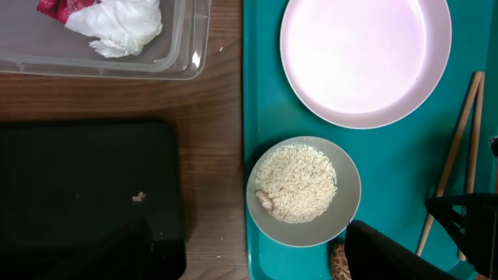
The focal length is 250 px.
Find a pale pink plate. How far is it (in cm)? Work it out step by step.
Position in the image: (366, 57)
Edge pixels: (282, 64), (446, 64)
Size in the image = 446 - 282 = 164 px
Real size ~ 18.0 cm
Depth = focal length * real size / size in the image = 250 * 18.0 / 164 = 27.4 cm
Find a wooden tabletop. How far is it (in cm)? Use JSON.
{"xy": [214, 102], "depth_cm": 29.3}
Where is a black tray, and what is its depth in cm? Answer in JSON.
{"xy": [78, 171], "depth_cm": 29.1}
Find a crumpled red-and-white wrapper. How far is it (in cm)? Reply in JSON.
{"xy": [117, 19], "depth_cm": 23.4}
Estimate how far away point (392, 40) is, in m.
0.287
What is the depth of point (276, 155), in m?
0.293
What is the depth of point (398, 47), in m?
0.288
